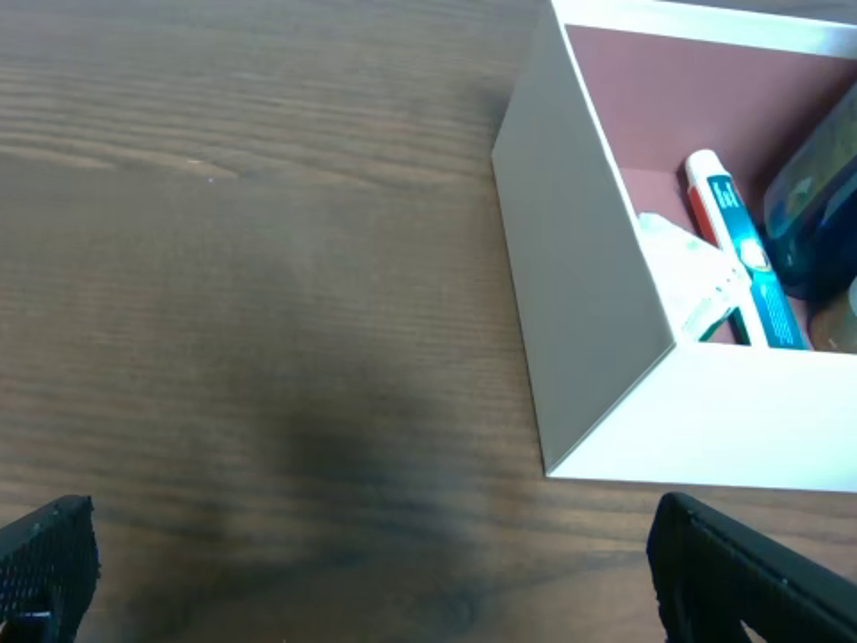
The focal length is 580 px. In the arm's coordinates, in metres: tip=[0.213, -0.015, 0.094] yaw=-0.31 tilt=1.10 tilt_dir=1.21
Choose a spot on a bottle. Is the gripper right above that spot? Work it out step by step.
Bottle: at (848, 193)
Spot straight below the gripper: (319, 634)
Error right in the picture: about 0.211 m
Error up in the picture: about 0.160 m
Picture right, in the arm's axes = (cos(yaw), sin(yaw)) = (cos(-0.31), sin(-0.31)) = (0.952, -0.305)
Picture up, in the arm's axes = (-sin(yaw), cos(yaw)) = (0.305, 0.952)
Move = error right * picture right + error up * picture up = 0.211 * (0.952, -0.305) + 0.160 * (0.305, 0.952) = (0.250, 0.088) m
Target = tip + move = (0.213, -0.015) + (0.250, 0.088) = (0.463, 0.073) m
Length of the move = sqrt(0.250^2 + 0.088^2) = 0.265 m
Lined up (within 0.02 m)? 0.265 >= 0.02, so no
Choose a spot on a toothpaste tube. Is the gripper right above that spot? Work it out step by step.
Toothpaste tube: at (765, 327)
Spot straight below the gripper: (319, 634)
Error right in the picture: about 0.189 m
Error up in the picture: about 0.121 m
Picture right, in the arm's axes = (cos(yaw), sin(yaw)) = (cos(-0.31), sin(-0.31)) = (0.952, -0.305)
Picture up, in the arm's axes = (-sin(yaw), cos(yaw)) = (0.305, 0.952)
Move = error right * picture right + error up * picture up = 0.189 * (0.952, -0.305) + 0.121 * (0.305, 0.952) = (0.217, 0.058) m
Target = tip + move = (0.213, -0.015) + (0.217, 0.058) = (0.430, 0.043) m
Length of the move = sqrt(0.217^2 + 0.058^2) = 0.225 m
Lined up (within 0.02 m)? 0.225 >= 0.02, so no
